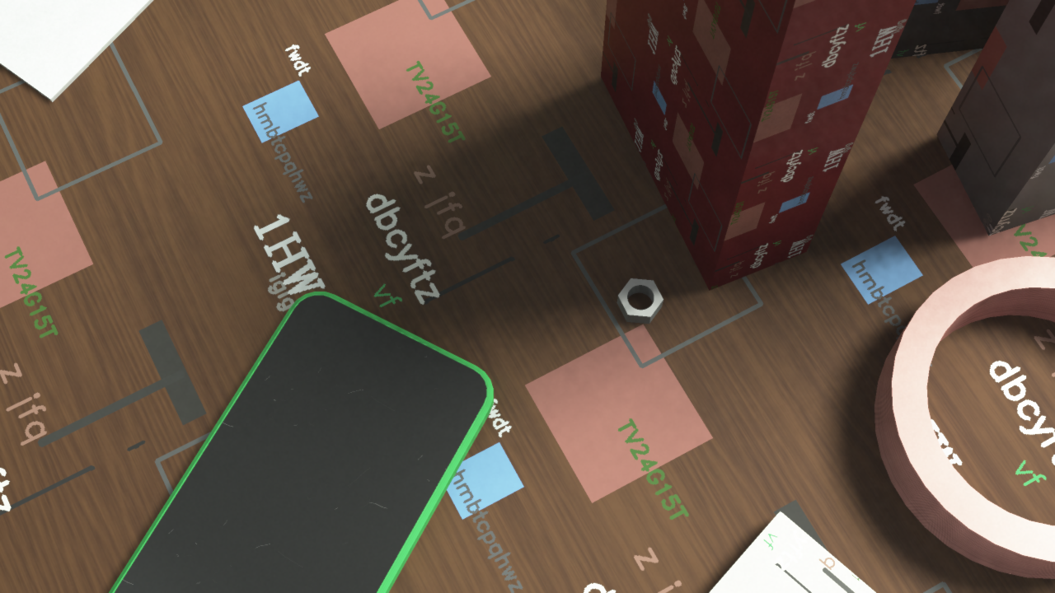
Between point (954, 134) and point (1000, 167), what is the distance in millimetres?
28

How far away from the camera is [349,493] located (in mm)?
437

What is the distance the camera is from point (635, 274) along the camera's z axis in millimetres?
473

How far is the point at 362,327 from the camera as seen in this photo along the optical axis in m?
0.46

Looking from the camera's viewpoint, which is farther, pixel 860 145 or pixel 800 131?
pixel 860 145

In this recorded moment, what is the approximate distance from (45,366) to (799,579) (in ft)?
0.82

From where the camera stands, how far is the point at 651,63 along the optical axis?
0.44 m

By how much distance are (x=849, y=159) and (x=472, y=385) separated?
0.504ft

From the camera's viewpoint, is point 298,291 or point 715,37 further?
point 298,291

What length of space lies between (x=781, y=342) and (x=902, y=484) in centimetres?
6.0

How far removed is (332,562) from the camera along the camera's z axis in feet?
1.41

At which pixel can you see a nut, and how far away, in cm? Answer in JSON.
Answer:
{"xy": [640, 288], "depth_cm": 46.7}

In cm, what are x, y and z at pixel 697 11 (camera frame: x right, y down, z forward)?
(4.5, -7.6, 37.7)

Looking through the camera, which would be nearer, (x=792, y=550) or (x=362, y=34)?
(x=792, y=550)

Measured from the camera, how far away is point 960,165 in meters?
0.48

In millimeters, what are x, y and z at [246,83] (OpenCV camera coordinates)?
(-99, -75, 501)

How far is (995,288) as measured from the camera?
0.44 metres

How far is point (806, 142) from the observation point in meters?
0.39
